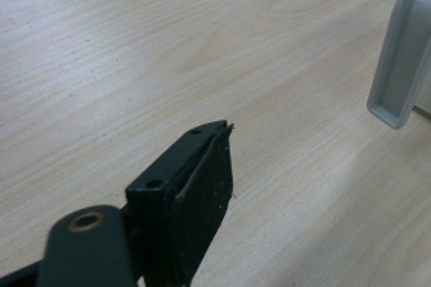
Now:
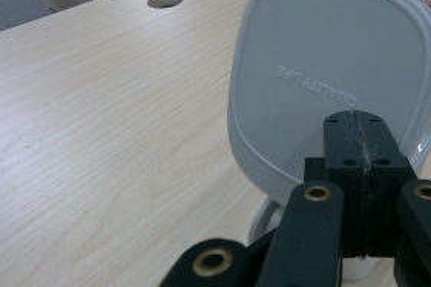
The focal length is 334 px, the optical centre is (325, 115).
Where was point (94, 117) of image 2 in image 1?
out of view
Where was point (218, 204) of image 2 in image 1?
[316, 50]
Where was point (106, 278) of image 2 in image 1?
[212, 88]
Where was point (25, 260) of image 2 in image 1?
[140, 63]
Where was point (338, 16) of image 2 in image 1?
out of view
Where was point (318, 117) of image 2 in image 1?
out of view
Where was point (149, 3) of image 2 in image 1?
out of view
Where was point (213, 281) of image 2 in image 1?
on the gripper
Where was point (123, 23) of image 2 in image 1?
out of view
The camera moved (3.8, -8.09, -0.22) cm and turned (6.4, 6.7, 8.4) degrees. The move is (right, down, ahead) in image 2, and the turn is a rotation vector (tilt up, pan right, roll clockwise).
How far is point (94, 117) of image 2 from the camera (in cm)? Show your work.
In image 1: out of view, so can't triangulate
Depth by eye ≈ 29.7 cm
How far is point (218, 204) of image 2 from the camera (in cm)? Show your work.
In image 1: (316, 50)
Lens distortion: small
Corrected for the turn = (316, 50) rotated by (-6.4, -6.7, -8.4) degrees = (270, 92)
Parallax in y = 92 − 204 = -112 px
Pixels from centre = 92 − 115 = -23 px
Depth = (focal length × move down − pixels from centre × move ahead) / parallax = (334 × (-8.09) − (-23) × (-0.22)) / (-112) = (-2702.06 − 5.06) / (-112) = -2707.12 / (-112) = 24.2 cm
